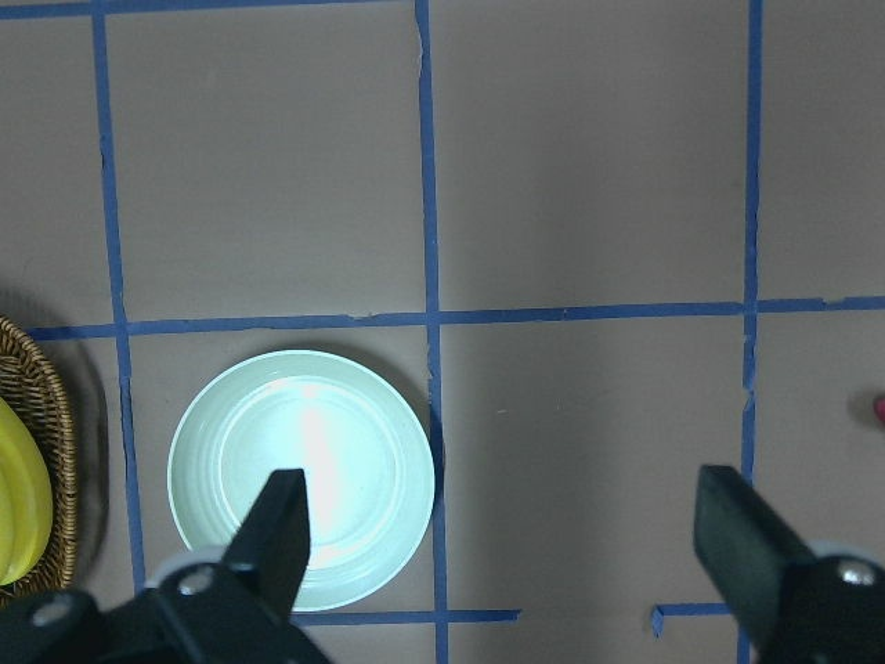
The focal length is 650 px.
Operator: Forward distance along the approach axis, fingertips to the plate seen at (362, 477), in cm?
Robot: 30.8 cm
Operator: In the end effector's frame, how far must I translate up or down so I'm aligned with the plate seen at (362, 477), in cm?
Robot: 14.1 cm down
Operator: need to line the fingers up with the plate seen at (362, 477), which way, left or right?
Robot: left
